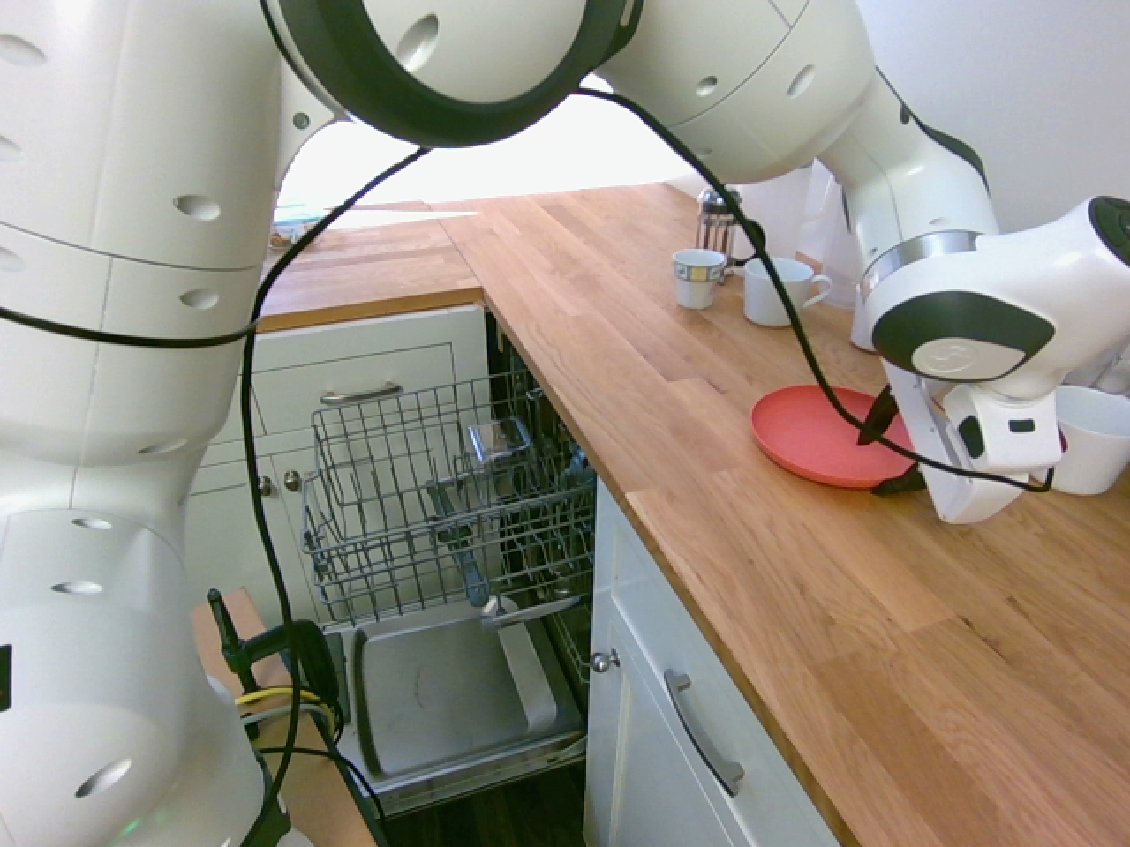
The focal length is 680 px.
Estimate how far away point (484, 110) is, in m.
0.213
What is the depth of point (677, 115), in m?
0.320
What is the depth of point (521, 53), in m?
0.203
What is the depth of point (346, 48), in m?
0.195
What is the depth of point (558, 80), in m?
0.218
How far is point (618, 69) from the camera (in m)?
0.306
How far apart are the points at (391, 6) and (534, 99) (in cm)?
5.0
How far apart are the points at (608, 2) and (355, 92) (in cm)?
8.4
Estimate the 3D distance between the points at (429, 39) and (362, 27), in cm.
1.8
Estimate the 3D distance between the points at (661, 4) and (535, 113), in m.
0.094
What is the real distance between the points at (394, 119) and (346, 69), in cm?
1.9
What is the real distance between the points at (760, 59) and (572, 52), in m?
0.119
